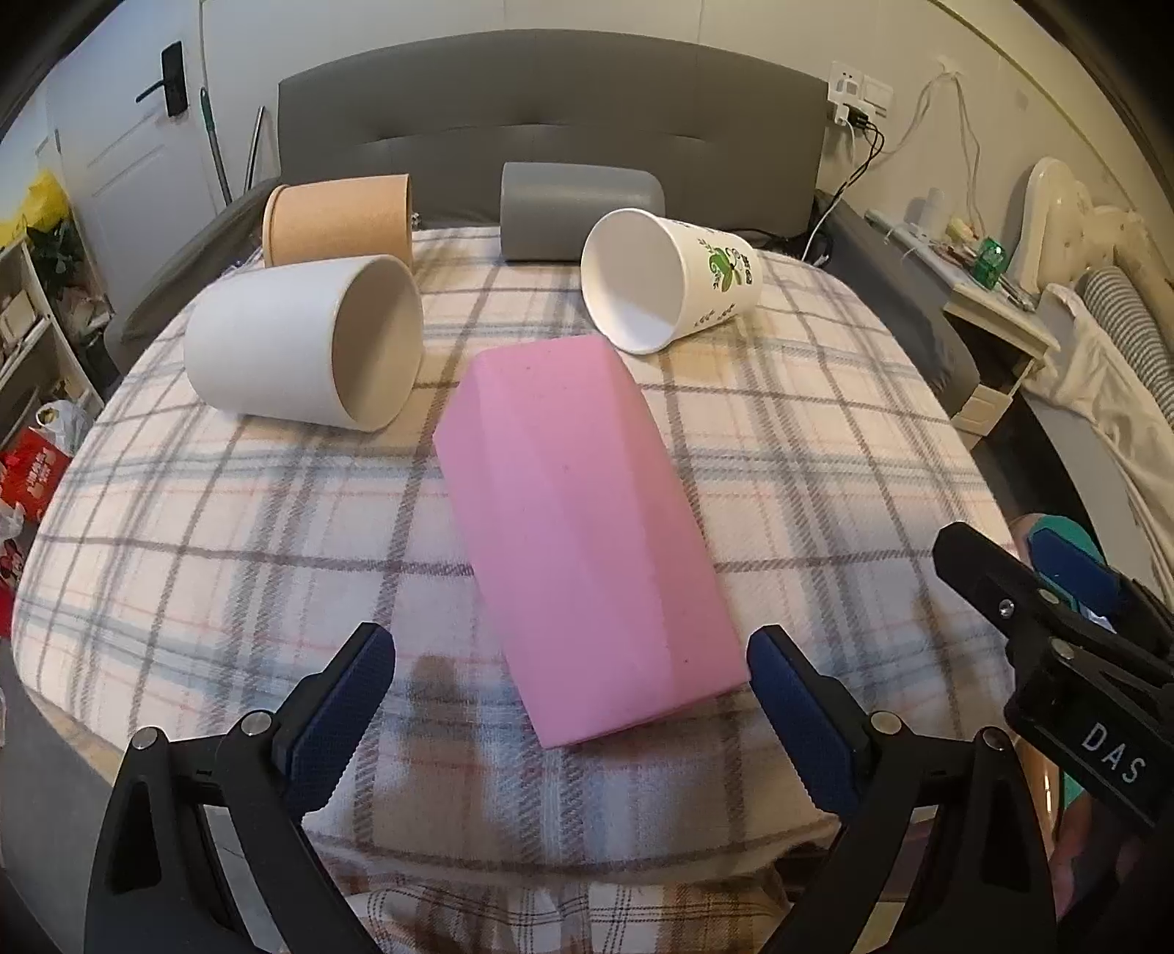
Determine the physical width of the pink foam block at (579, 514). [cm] roughly 5.9 centimeters
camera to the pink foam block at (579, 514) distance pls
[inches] roughly 4.1 inches
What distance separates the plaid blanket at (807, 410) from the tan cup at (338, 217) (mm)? roughly 278 millimeters
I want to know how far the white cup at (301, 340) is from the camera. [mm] roughly 128 millimeters
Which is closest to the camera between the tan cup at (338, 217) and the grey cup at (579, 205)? the tan cup
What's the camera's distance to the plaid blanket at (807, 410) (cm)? roughly 20.2 centimeters
